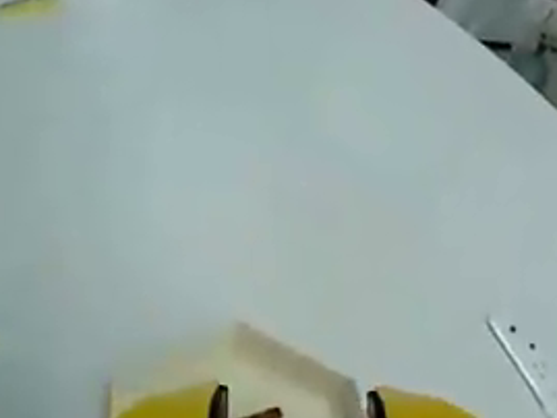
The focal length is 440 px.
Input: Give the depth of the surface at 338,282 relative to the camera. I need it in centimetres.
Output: Roughly 44.0cm.
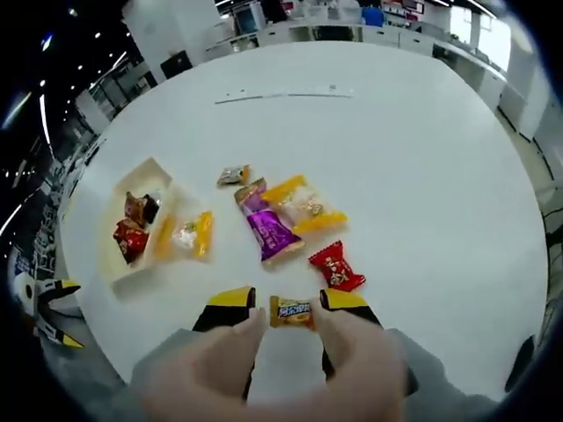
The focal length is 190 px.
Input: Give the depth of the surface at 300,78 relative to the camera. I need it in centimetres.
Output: Roughly 34.1cm.
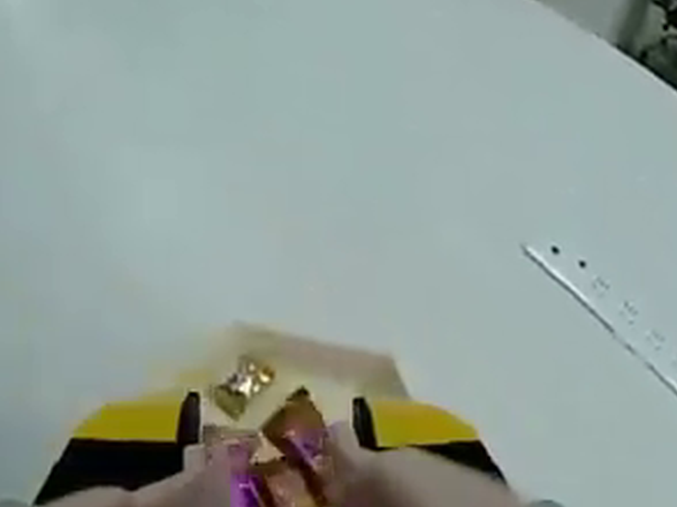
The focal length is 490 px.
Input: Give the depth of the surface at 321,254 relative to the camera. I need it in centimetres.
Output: Roughly 42.0cm.
